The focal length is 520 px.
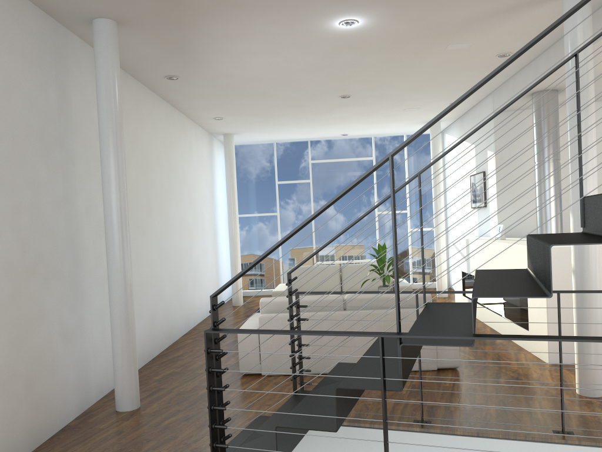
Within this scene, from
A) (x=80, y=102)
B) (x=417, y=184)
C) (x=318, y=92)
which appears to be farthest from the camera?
(x=417, y=184)

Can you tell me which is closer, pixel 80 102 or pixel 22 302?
pixel 22 302

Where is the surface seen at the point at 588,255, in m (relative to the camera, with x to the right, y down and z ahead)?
(1.68, 0.09, 3.04)

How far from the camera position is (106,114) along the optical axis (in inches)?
125

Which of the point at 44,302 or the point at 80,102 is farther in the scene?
the point at 80,102

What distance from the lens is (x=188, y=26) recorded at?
3.35 m

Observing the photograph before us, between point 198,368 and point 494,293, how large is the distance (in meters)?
2.91

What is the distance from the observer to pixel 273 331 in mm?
1952

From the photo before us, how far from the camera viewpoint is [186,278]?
18.6 ft

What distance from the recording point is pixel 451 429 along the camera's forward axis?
270 centimetres

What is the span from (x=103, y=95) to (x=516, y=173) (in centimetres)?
429

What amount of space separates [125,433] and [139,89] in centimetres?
292

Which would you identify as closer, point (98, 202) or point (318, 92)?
point (98, 202)

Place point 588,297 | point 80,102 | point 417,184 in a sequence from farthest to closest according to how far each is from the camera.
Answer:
point 417,184 → point 80,102 → point 588,297

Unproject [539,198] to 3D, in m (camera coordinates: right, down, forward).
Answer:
(2.20, -0.38, 4.80)

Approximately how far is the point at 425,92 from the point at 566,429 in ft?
12.3

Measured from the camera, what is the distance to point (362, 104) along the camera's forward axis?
5838mm

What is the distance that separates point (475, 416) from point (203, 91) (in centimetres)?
368

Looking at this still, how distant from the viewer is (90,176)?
3513 millimetres

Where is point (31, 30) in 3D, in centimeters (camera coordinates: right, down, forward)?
(-149, -115, 288)

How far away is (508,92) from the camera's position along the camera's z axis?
517 centimetres

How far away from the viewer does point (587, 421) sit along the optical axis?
8.92 ft

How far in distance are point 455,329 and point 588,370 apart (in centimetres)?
158
